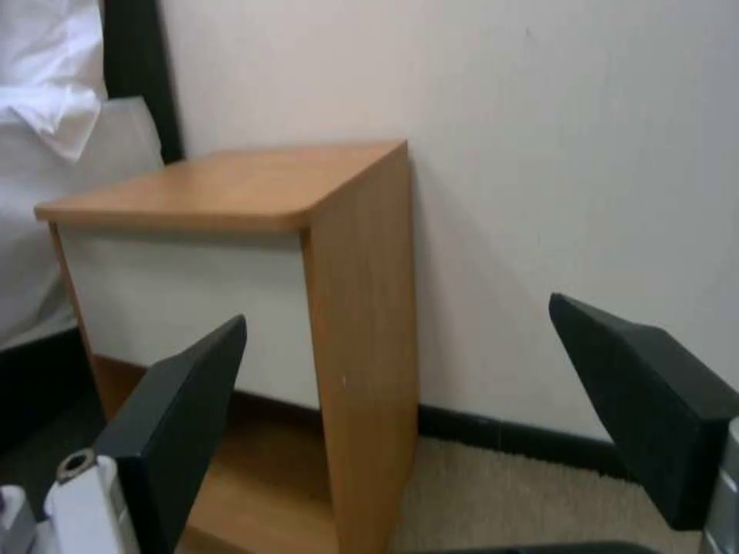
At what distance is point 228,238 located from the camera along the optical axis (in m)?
0.37

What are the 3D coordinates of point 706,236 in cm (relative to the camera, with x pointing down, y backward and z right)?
(-4.3, -51.4, 46.7)

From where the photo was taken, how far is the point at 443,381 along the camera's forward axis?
0.74 meters

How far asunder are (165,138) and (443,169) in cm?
55.4

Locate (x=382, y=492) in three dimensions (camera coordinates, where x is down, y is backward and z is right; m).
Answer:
(0.248, -0.573, 0.018)

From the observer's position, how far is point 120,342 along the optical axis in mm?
494

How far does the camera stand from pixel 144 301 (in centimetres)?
45.0

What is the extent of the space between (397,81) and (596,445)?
59.2 centimetres

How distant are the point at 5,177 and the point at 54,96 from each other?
118 millimetres

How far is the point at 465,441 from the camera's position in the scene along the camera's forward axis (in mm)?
753

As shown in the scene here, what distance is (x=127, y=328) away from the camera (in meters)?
0.48

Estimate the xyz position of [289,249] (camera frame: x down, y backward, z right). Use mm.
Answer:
(-20, -348, -75)

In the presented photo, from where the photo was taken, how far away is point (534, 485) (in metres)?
0.67

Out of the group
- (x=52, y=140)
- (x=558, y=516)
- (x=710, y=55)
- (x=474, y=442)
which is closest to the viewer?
(x=710, y=55)

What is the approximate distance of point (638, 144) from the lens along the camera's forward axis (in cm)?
50.9

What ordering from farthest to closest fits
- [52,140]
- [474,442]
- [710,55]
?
1. [474,442]
2. [52,140]
3. [710,55]

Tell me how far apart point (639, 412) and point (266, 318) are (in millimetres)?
344

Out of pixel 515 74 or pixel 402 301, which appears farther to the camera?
pixel 402 301

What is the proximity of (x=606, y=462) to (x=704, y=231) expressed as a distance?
33.7 cm

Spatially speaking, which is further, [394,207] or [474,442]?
[474,442]

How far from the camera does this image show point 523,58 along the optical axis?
52.8 centimetres

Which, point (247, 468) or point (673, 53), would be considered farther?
point (247, 468)

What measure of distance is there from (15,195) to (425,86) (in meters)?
0.59
